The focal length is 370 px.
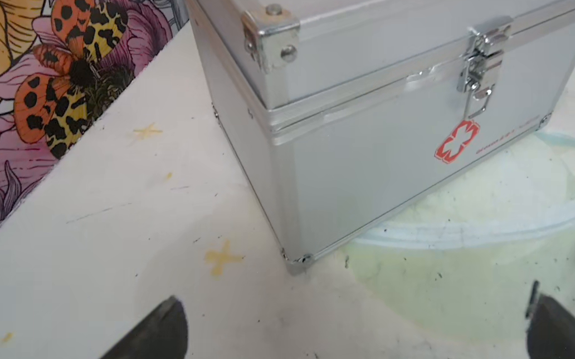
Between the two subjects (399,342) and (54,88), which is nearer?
(399,342)

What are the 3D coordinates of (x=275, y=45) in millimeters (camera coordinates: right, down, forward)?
(-4, -44, 129)

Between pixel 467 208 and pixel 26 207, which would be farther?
pixel 26 207

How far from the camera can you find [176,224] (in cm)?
27.9

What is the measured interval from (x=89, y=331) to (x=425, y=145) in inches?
8.32

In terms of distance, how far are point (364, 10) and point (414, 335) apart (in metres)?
0.171

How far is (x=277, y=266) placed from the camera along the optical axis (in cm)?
25.3

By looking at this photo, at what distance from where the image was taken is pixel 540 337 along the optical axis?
0.087 m

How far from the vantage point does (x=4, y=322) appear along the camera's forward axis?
258mm

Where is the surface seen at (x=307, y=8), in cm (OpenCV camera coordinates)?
(0.7, -5.9, 13.2)

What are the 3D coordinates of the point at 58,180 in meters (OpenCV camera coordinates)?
(-0.161, -0.004, 0.315)

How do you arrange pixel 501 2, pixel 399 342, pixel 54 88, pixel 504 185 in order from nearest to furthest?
pixel 501 2, pixel 399 342, pixel 504 185, pixel 54 88

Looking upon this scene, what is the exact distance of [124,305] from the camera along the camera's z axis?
0.253 meters

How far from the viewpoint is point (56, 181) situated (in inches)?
12.35

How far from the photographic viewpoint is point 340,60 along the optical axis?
14.5 centimetres

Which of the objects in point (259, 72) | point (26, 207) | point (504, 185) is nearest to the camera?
point (259, 72)

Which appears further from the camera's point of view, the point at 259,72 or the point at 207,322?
the point at 207,322

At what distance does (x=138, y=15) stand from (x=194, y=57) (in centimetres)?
9.4

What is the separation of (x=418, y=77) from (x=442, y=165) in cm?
9.5

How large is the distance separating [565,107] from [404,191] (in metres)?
0.206

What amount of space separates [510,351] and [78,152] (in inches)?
12.87

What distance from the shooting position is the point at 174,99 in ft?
1.185

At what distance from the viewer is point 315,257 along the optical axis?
246 millimetres
